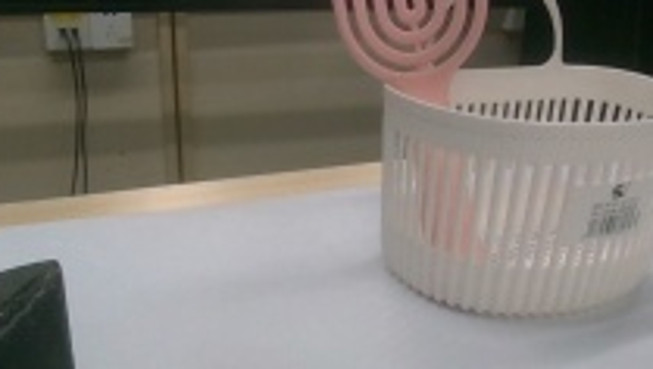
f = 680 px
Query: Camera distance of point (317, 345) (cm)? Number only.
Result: 30.6
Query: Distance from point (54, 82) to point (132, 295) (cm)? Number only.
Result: 118.5
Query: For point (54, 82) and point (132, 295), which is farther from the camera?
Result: point (54, 82)
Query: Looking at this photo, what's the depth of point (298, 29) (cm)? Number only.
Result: 159.0
